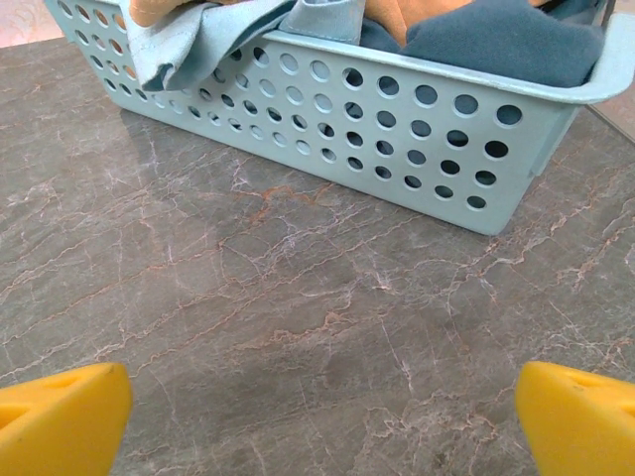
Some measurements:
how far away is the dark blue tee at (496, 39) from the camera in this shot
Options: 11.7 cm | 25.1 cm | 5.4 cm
11.7 cm
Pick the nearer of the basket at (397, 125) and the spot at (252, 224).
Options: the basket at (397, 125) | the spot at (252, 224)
the basket at (397, 125)
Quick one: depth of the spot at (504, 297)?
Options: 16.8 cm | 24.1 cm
16.8 cm
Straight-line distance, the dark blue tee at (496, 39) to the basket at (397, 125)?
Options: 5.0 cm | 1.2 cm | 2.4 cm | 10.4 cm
5.0 cm
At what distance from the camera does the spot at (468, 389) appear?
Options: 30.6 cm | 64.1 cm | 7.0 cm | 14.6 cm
14.6 cm
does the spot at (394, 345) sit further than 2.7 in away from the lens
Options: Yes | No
Yes
